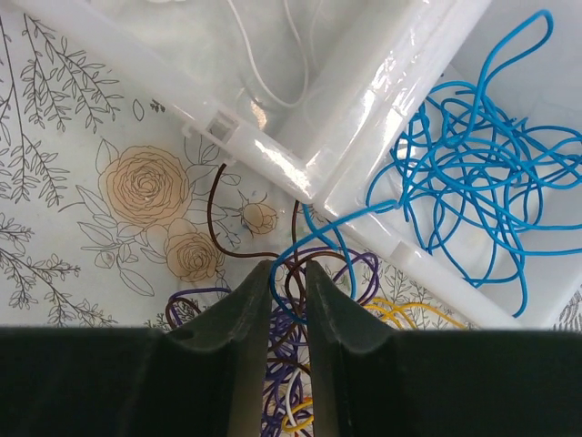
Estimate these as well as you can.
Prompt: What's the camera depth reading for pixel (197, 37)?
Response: 6.4 in.

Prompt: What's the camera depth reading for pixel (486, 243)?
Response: 8.8 in.

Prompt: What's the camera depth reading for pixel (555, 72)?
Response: 5.8 in.

